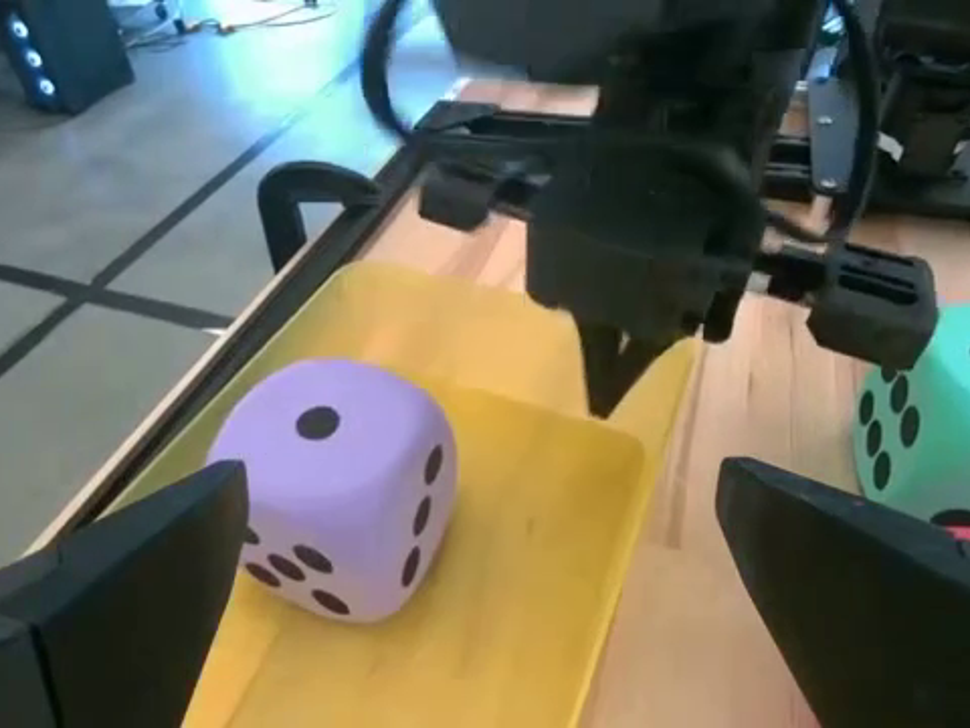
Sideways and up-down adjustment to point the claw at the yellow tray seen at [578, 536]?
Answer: Right 5.6 centimeters, then down 11.9 centimeters.
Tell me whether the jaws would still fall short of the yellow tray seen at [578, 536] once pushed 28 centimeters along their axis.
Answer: No.
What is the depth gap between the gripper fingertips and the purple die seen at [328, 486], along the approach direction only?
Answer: Around 10.7 centimeters.
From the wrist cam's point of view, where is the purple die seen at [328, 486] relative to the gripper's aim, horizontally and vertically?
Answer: Left 4.7 centimeters, then down 6.2 centimeters.
